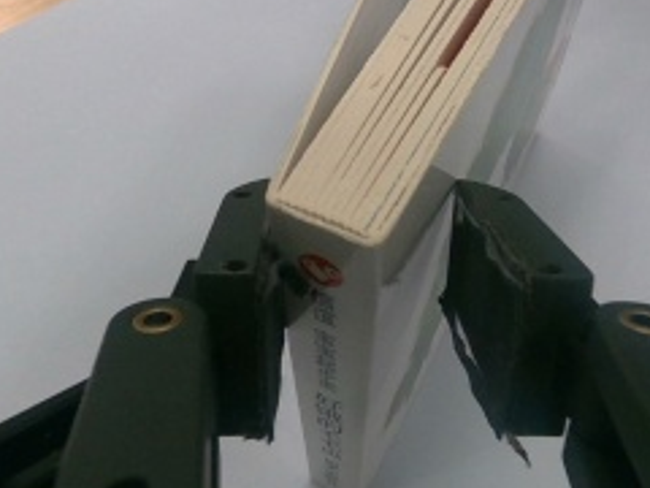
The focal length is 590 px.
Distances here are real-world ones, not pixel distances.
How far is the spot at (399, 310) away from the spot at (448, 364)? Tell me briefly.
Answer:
Just about 0.102 meters.
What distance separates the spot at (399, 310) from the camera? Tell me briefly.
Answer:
0.103 meters.
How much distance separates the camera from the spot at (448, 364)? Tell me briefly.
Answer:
0.197 meters or so.
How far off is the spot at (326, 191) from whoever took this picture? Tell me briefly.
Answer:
It's roughly 0.083 meters from the lens.
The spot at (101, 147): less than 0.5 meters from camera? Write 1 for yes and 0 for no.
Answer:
1
